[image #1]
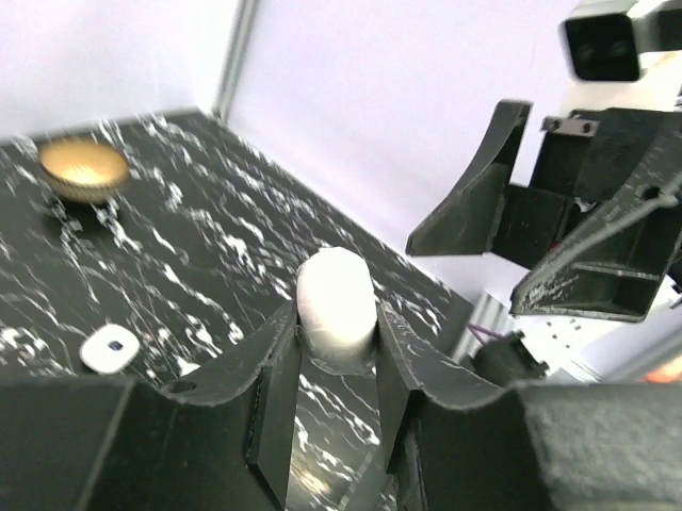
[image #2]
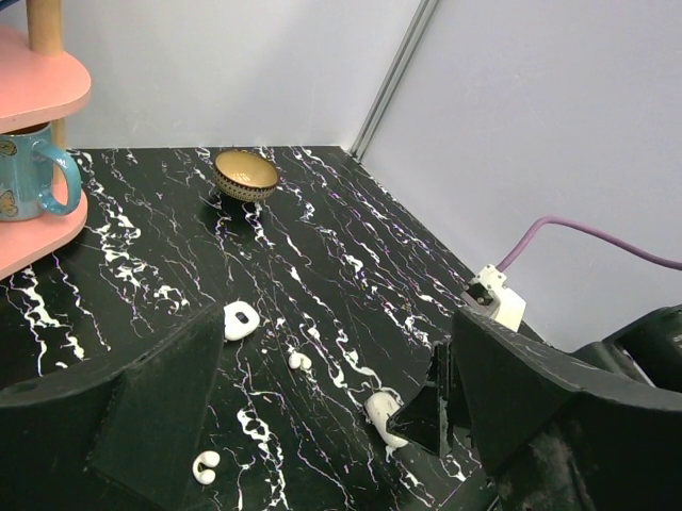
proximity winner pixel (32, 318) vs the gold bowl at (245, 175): pixel (32, 318)
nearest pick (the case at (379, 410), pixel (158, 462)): pixel (158, 462)
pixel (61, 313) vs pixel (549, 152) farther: pixel (549, 152)
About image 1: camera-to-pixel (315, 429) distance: 50.1 centimeters
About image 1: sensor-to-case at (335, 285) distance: 12.0 centimeters
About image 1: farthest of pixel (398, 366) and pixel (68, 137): pixel (68, 137)
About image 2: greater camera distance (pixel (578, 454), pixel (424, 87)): pixel (424, 87)
